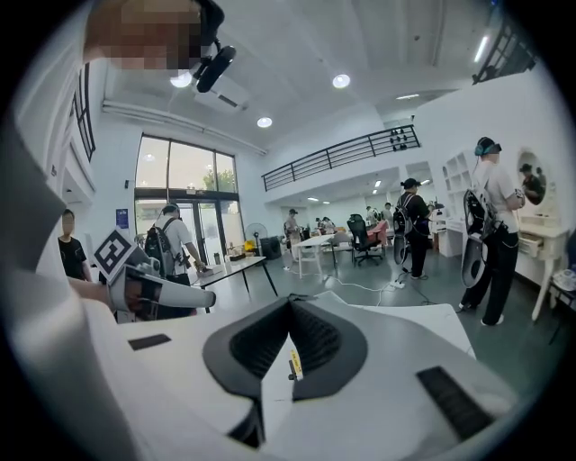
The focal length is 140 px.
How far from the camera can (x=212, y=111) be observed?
315.5 centimetres

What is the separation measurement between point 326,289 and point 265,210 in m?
4.450

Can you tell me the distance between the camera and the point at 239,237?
501.5 cm

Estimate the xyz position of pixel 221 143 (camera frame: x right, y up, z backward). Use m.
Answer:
(-2.564, 3.226, -4.415)

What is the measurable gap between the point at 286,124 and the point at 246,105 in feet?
5.633

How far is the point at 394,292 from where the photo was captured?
152.1 cm

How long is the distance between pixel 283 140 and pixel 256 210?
320.8 cm

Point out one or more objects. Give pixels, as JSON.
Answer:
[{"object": "table", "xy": [423, 315]}]

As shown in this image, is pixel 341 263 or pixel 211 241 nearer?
pixel 341 263

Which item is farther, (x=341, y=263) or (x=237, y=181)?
(x=237, y=181)

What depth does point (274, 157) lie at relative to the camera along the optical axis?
555.5cm

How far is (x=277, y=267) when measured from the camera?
12.229 feet

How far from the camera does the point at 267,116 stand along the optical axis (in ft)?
13.244

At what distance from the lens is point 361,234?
105.55 inches

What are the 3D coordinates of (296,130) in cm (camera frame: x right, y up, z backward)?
(31.7, 399.5, -485.7)

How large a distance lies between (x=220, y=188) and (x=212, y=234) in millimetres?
1728

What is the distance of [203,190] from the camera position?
13.362 ft

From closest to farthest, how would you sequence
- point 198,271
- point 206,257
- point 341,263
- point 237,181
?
point 198,271
point 341,263
point 206,257
point 237,181
